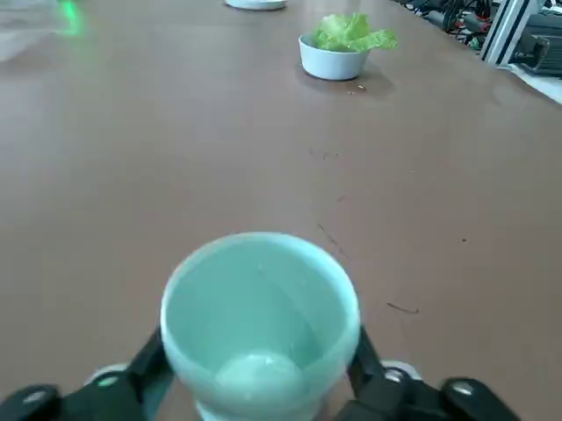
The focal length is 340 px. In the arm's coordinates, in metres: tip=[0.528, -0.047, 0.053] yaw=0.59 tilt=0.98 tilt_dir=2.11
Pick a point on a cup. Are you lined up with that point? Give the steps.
Cup: at (261, 317)
Spot straight below the gripper: (262, 356)
Gap right in the image ~ -0.001 m
Gap up in the image ~ 0.007 m
Image right, in the arm's axes = (cos(yaw), sin(yaw)) = (cos(0.59), sin(0.59)) = (0.831, 0.556)
Image up, in the arm's axes = (-sin(yaw), cos(yaw)) = (-0.556, 0.831)
Move = gap right * image right + gap up * image up = -0.001 * (0.831, 0.556) + 0.007 * (-0.556, 0.831) = (-0.005, 0.005) m
New position = tip + move = (0.528, -0.047) + (-0.005, 0.005) = (0.523, -0.042) m
Length of the move = sqrt((-0.005)**2 + 0.005**2) = 0.007 m
Lined up (within 0.02 m)? 0.007 < 0.02, so yes
